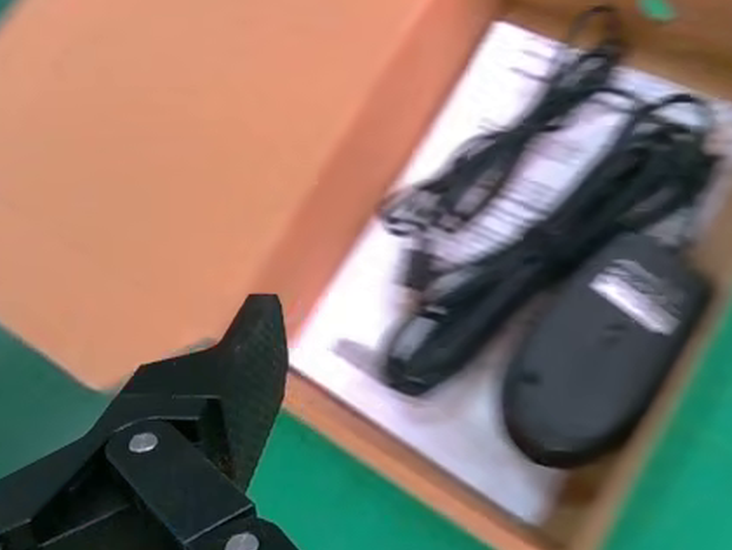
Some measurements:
The range from the camera to the point at (558, 441) is 27.5 centimetres.
Of the point at (532, 207) and the point at (192, 481), the one farther from the camera is the point at (532, 207).
The range from the camera to the point at (612, 37) is 33.9 centimetres.
Between the point at (197, 500) and the point at (722, 51), the one closer to the camera is the point at (197, 500).
The z-distance from the camera to the point at (672, 220) is 30.6 centimetres.
